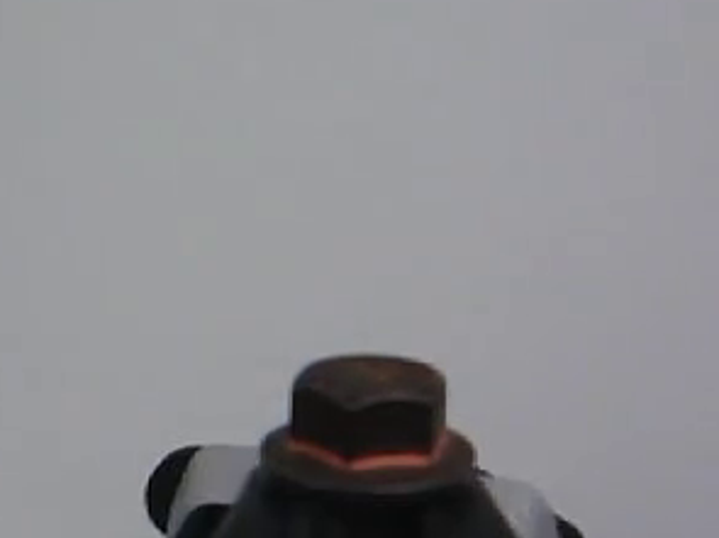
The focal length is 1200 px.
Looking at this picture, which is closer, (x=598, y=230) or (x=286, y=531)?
(x=286, y=531)

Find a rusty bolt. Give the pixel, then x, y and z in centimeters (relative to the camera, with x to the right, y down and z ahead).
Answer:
[364, 415], at (0.0, 1.3, 10.4)

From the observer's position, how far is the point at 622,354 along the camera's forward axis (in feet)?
1.875

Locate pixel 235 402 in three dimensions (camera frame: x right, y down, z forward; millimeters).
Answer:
(-61, 66, 594)

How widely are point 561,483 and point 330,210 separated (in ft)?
0.570

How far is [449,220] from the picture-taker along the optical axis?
561 millimetres

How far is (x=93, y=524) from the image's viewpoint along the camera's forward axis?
625mm

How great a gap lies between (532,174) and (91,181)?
208 millimetres

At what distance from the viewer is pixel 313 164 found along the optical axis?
22.04 inches

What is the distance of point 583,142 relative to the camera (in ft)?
1.795

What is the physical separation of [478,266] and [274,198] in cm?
10.2

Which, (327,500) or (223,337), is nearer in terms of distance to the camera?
(327,500)

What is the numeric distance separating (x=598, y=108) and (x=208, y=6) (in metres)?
0.183

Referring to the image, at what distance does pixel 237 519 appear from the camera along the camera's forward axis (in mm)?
104

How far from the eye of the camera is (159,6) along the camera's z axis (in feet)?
1.790

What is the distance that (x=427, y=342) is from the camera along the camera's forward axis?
578 millimetres

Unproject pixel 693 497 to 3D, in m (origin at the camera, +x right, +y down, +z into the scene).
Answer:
(0.159, 0.109, 0.586)
